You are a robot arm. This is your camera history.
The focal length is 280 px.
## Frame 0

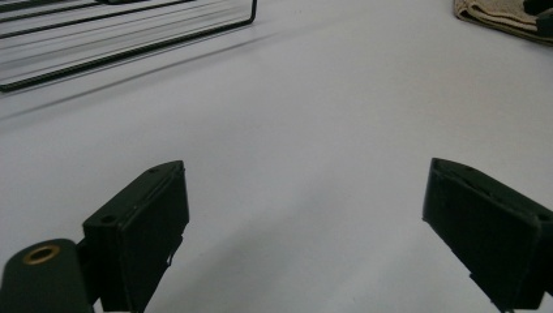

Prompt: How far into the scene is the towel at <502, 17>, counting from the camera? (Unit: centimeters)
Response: 31.7 cm

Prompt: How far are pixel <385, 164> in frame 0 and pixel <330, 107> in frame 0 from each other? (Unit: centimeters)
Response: 5.8 cm

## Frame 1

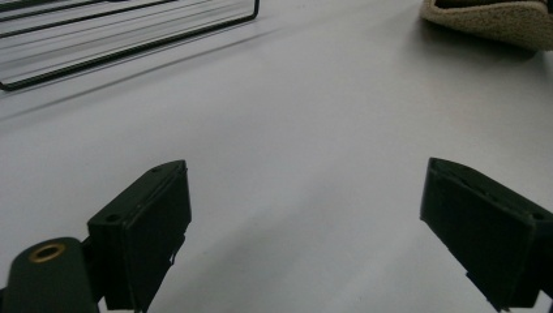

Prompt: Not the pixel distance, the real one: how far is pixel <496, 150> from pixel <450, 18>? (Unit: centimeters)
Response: 13.6 cm

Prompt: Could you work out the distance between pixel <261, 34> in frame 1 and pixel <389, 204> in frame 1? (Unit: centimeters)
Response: 17.9 cm

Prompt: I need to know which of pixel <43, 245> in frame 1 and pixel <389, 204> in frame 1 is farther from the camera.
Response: Pixel <389, 204> in frame 1

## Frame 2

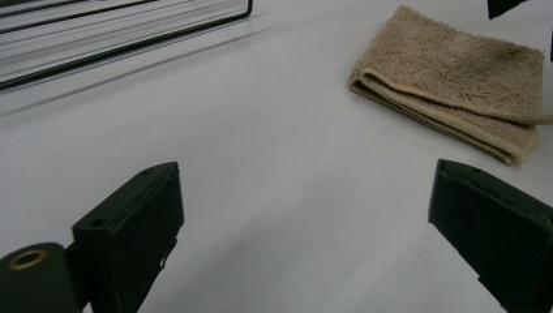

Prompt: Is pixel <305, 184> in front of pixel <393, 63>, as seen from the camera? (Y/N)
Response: Y

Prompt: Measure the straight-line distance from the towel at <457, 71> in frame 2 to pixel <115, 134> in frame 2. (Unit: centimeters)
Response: 24.1 cm

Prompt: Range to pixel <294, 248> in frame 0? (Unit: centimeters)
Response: 13.9 cm

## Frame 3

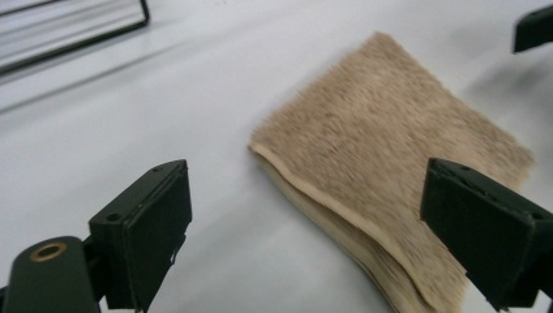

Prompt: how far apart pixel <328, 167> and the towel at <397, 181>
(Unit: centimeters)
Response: 3.7 cm

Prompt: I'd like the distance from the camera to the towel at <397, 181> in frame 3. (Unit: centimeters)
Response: 14.7 cm

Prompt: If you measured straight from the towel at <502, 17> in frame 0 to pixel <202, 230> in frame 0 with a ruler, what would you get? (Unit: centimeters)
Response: 39.3 cm

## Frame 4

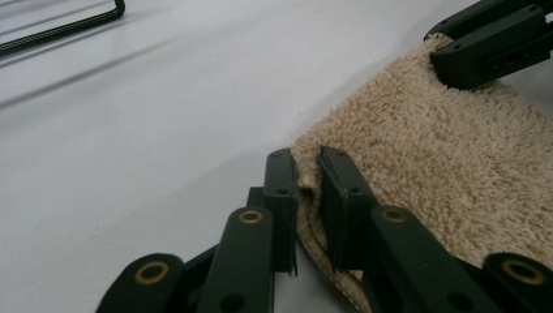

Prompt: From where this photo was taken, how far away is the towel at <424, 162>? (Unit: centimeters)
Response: 9.8 cm

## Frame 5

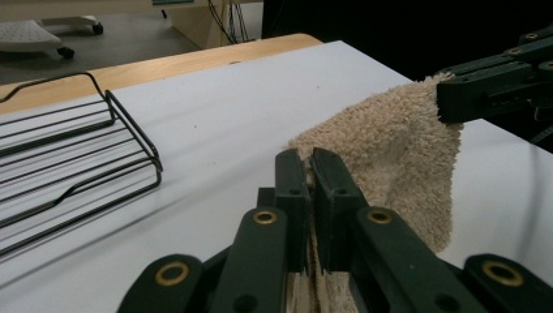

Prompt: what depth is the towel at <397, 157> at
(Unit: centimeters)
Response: 14.7 cm

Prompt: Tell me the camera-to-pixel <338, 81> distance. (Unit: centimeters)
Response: 47.7 cm

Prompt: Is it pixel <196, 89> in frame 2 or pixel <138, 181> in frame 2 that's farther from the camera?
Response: Pixel <196, 89> in frame 2

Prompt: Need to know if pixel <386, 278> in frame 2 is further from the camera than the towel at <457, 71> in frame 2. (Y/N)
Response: N

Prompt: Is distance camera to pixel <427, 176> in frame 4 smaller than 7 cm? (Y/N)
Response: N

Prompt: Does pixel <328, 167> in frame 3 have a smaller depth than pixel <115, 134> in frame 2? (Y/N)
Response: Y

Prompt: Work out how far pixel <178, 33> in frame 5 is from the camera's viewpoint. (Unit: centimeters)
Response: 189.3 cm

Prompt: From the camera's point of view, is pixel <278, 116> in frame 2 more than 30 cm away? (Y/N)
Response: N

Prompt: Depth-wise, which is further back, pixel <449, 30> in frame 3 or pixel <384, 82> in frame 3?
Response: Pixel <449, 30> in frame 3

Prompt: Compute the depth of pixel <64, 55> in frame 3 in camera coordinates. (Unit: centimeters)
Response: 17.2 cm

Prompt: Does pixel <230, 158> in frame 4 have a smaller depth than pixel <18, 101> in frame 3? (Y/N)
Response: Y

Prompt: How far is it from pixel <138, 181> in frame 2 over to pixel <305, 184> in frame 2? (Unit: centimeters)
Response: 9.8 cm

